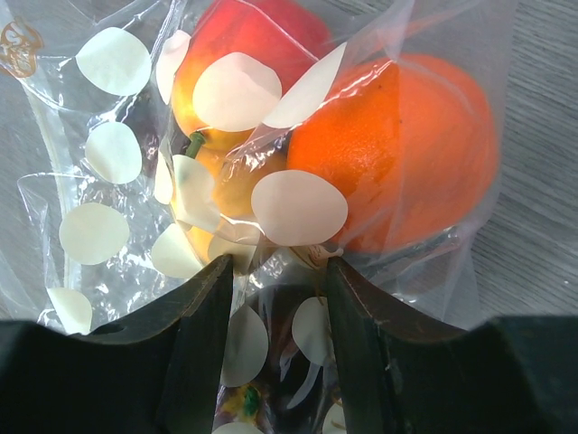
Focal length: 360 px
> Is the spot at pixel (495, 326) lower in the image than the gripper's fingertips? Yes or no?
yes
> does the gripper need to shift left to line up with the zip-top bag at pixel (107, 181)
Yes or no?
yes
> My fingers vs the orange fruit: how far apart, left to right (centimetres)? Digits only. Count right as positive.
3.7
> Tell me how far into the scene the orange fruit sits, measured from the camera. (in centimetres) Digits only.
9.9
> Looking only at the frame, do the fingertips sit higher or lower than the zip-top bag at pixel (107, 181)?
lower
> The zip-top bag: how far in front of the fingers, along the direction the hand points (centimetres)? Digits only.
3.7
